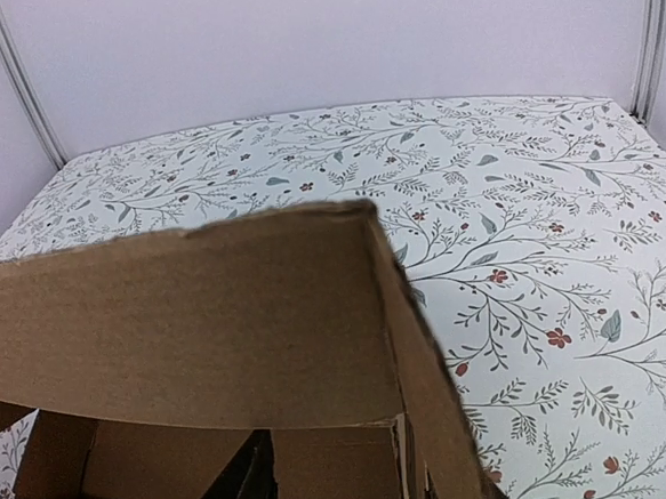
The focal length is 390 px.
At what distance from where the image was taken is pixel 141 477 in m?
0.221

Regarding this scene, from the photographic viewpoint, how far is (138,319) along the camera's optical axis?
2.97 inches

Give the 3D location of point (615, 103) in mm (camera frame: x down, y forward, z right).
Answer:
(-244, 501, 472)

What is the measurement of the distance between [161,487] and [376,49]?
60.0 centimetres

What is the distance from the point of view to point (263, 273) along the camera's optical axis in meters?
0.067

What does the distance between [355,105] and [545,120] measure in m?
0.298

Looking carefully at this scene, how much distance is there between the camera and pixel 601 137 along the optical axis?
0.432m

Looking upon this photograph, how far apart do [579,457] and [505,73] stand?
54.9 centimetres

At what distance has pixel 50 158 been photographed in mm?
729

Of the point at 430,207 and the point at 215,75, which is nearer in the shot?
the point at 430,207

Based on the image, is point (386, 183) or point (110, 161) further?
point (110, 161)

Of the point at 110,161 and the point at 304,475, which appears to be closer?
the point at 304,475

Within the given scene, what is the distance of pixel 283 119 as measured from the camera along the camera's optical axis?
0.616 metres

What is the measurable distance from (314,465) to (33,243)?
0.571 metres

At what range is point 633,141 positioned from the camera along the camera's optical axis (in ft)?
1.363

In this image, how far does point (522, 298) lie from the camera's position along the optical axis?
28.6cm

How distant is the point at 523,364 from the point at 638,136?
1.391ft

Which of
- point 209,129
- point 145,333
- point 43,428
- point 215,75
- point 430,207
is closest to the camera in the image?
point 145,333

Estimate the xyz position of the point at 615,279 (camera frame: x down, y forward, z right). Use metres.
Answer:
(0.027, 0.276, 0.244)

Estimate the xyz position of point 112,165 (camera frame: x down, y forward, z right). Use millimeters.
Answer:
(-157, 643, -416)

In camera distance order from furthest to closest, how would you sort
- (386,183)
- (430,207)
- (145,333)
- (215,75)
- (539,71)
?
(215,75)
(539,71)
(386,183)
(430,207)
(145,333)

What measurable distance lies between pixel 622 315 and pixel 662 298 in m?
0.050

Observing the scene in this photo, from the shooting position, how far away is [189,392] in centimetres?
8.7
